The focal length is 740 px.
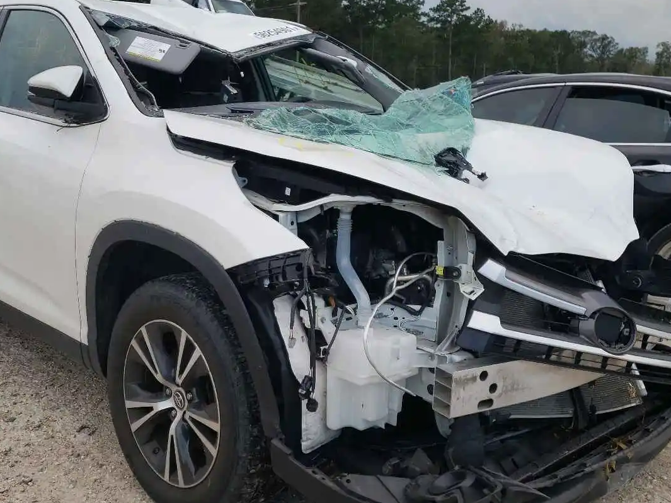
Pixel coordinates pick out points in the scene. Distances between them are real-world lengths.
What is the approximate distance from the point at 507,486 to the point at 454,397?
283 mm

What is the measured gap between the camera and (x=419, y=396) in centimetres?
236

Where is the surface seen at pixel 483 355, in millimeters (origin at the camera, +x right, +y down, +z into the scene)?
(448, 314, 2290)

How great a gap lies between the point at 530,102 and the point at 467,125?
112 inches

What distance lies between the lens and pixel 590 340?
7.65 ft

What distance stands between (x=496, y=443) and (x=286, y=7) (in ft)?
155

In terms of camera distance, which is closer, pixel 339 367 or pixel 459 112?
pixel 339 367

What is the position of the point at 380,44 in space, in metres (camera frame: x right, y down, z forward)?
(3.02, -13.84, 49.01)

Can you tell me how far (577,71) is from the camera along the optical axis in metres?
6.19

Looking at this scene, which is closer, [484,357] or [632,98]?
[484,357]

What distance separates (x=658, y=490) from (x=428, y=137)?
1.74 m

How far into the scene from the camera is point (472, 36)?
51.9m

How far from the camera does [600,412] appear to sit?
2771 mm

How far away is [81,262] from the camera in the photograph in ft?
9.73

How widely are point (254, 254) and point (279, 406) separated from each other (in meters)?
0.48

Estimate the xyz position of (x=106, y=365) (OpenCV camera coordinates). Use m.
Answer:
(-0.95, 0.47, 3.05)

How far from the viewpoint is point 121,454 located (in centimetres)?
324

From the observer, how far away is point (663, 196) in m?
4.96

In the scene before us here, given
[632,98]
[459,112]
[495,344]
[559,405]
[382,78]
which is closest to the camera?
[495,344]

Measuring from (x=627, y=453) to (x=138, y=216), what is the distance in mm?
1864

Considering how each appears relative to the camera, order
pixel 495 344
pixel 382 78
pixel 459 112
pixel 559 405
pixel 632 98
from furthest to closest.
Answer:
pixel 632 98, pixel 382 78, pixel 459 112, pixel 559 405, pixel 495 344

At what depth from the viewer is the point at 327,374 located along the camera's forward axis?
234cm

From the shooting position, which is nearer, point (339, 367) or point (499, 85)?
point (339, 367)
